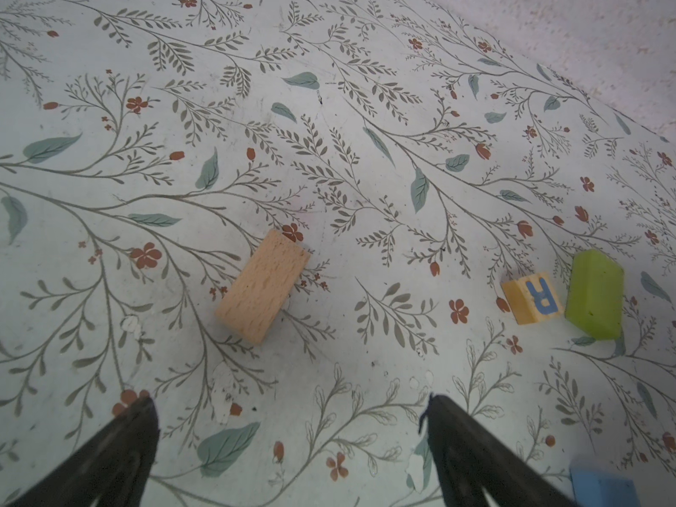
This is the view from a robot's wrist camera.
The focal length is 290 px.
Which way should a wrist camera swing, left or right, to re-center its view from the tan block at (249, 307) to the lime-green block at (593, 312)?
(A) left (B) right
B
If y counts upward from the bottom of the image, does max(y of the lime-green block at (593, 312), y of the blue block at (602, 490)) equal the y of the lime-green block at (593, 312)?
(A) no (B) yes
B
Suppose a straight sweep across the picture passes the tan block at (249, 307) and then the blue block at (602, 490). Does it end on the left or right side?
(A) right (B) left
A
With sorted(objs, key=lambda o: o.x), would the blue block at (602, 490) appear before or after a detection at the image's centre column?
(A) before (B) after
B
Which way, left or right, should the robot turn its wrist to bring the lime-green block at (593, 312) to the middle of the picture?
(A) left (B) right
B
